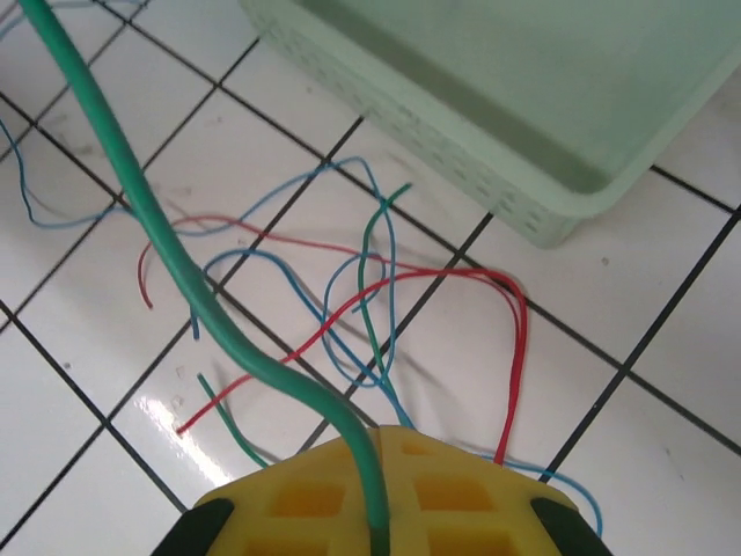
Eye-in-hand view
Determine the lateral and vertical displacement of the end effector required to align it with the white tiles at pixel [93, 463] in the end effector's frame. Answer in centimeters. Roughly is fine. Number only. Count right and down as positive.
[-16, 13]
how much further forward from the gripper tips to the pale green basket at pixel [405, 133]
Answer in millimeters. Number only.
187
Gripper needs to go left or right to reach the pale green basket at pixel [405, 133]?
right
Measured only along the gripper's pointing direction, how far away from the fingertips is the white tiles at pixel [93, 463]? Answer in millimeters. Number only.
115
